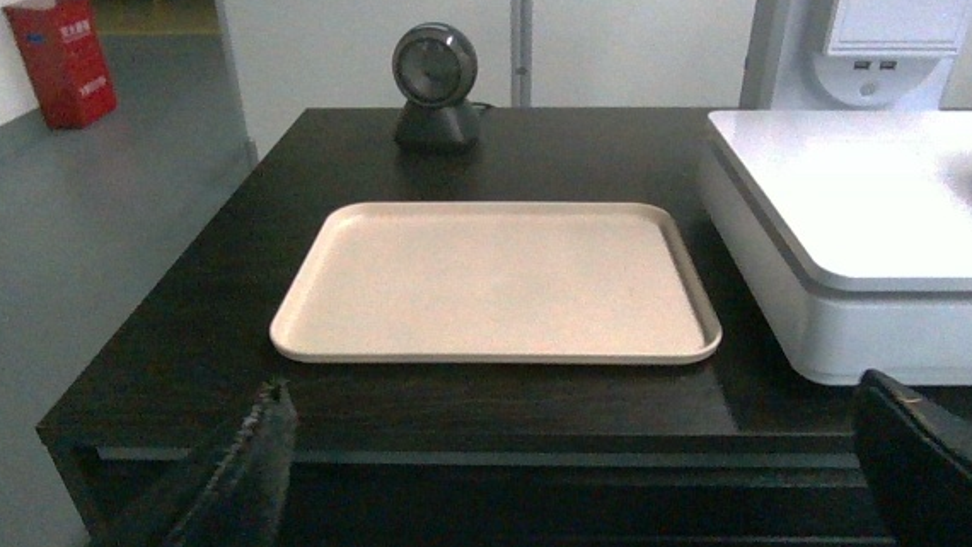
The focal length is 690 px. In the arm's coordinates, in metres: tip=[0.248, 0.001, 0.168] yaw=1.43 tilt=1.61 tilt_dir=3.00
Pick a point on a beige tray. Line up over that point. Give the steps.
Beige tray: pixel (580, 283)
Spot straight below the gripper: below the image
Gap right in the image ≈ 0.051 m
Gap up in the image ≈ 0.372 m
Image right, in the arm's axes = (cos(yaw), sin(yaw)) = (cos(1.43), sin(1.43)) = (0.140, 0.990)
Image up, in the arm's axes = (-sin(yaw), cos(yaw)) = (-0.990, 0.140)
Move = gap right × image right + gap up × image up = 0.051 × (0.140, 0.990) + 0.372 × (-0.990, 0.140) = (-0.361, 0.103) m
Goal = tip + move = (0.248, 0.001) + (-0.361, 0.103) = (-0.113, 0.104) m
Distance to move = √((-0.361)² + 0.103²) = 0.375 m
Lined up before moving (within 0.02 m)? 0.375 ≥ 0.02, so no
